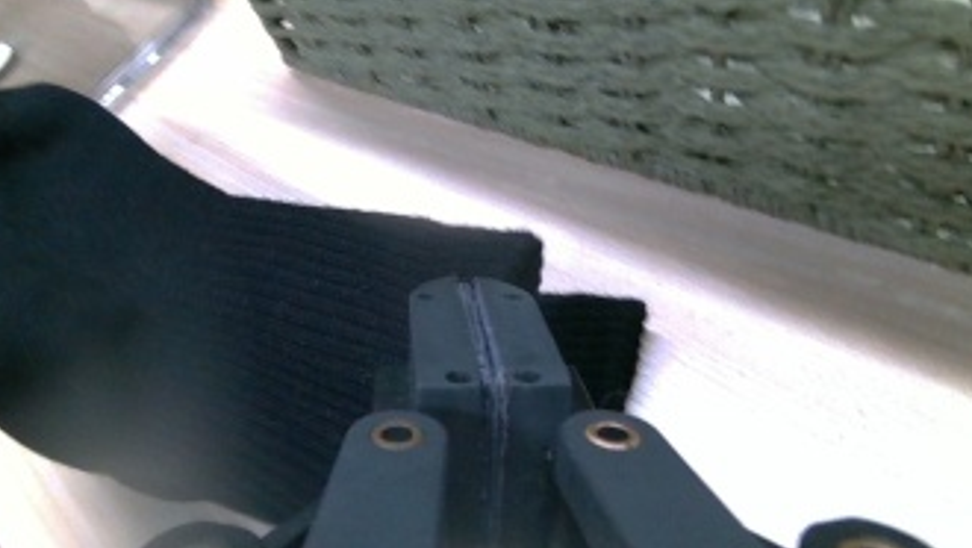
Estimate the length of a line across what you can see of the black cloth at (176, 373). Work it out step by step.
Actual size ≈ 9.0 cm
Edges: (142, 487), (231, 197)
Apparent size = √((231 − 142)² + (487 − 197)²) = 303 px
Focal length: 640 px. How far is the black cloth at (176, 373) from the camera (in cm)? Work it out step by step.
Distance from the camera = focal length × actual size ÷ apparent size = 640 × 9.0 ÷ 303 = 19.0 cm
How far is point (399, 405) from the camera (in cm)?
8.4
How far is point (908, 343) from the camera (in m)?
0.138
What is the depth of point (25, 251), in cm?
21.4
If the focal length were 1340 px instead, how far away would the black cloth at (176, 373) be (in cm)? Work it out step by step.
Distance from the camera = focal length × actual size ÷ apparent size = 1340 × 9.0 ÷ 303 = 39.8 cm
